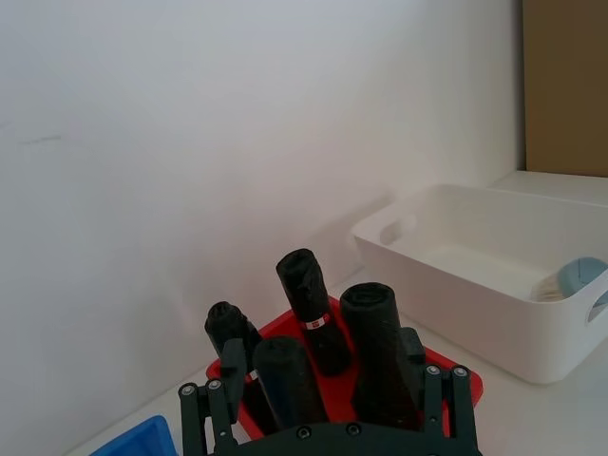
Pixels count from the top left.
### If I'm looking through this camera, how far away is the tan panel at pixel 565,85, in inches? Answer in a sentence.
Looking through the camera, the tan panel at pixel 565,85 is about 28.1 inches away.

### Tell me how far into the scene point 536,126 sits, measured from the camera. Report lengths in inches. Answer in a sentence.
In camera coordinates, point 536,126 has a depth of 30.9 inches.

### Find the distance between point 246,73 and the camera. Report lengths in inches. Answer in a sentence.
Looking through the camera, point 246,73 is about 19.2 inches away.

